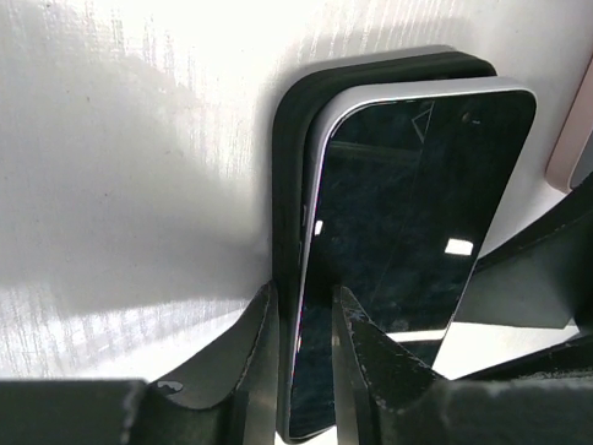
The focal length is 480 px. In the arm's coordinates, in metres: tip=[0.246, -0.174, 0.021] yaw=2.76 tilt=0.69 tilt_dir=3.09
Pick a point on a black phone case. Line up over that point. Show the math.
Black phone case: pixel (290, 148)
Where the gripper would land: (307, 295)
Error right in the picture: about -0.002 m
Error up in the picture: about 0.050 m
Picture right, in the arm's axes = (cos(yaw), sin(yaw)) = (cos(2.76), sin(2.76)) = (-0.928, 0.372)
Picture up, in the arm's axes = (-sin(yaw), cos(yaw)) = (-0.372, -0.928)
Move = error right * picture right + error up * picture up = -0.002 * (-0.928, 0.372) + 0.050 * (-0.372, -0.928) = (-0.017, -0.047) m
Target = tip + move = (0.246, -0.174) + (-0.017, -0.047) = (0.229, -0.221) m
Length of the move = sqrt((-0.017)^2 + (-0.047)^2) = 0.050 m
Lined up before moving (within 0.02 m)? 0.050 >= 0.02, so no
